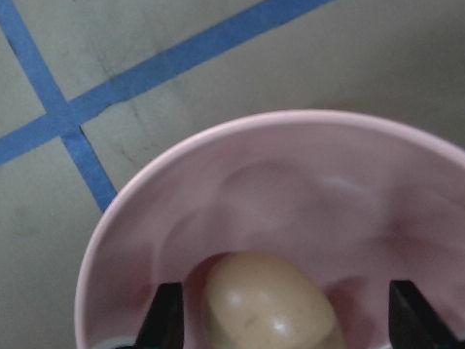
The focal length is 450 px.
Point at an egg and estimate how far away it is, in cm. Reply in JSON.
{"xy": [270, 321], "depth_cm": 13.8}
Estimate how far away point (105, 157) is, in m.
0.174
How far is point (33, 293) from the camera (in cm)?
19.5
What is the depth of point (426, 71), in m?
0.145
